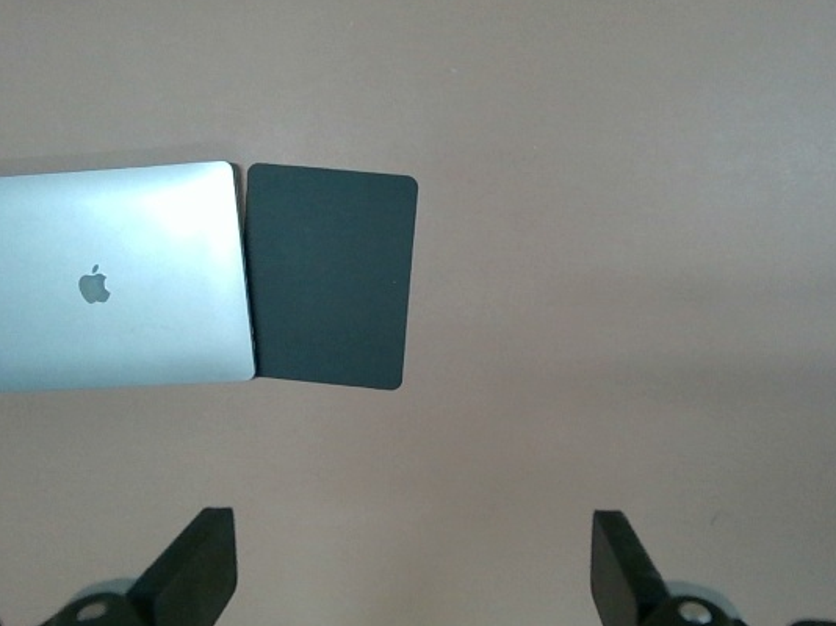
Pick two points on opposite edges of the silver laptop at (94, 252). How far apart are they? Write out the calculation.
Actual size: about 21.2 cm
Edge pixels: (89, 170), (104, 386)
Size in pixels = sqrt((104 - 89)^2 + (386 - 170)^2) = 217 px
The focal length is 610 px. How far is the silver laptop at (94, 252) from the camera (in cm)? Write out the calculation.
Distance from the camera = focal length * actual size / size in pixels = 610 * 21.2 / 217 = 59.6 cm
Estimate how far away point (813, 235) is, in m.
0.566
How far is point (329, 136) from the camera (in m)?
0.571
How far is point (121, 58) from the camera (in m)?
0.569
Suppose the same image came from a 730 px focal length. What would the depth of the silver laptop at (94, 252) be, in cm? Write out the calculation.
Distance from the camera = focal length * actual size / size in pixels = 730 * 21.2 / 217 = 71.3 cm
